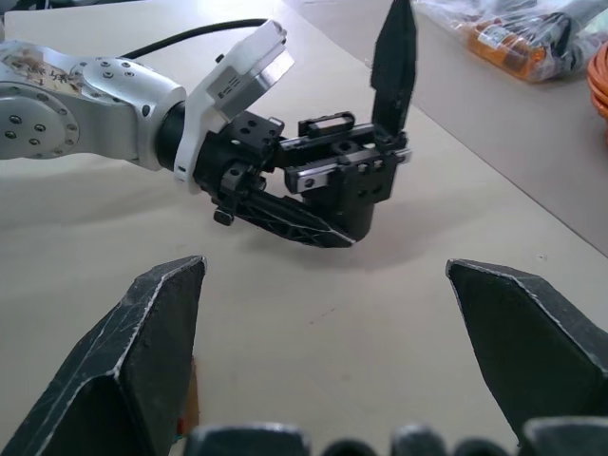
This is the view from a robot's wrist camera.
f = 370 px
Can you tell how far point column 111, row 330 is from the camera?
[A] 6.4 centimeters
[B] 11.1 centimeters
A
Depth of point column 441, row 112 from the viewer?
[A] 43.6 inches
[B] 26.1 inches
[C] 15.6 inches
C
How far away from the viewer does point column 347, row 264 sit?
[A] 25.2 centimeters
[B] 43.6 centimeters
A
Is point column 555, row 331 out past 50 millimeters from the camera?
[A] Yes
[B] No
A
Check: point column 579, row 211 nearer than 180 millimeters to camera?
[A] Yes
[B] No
B
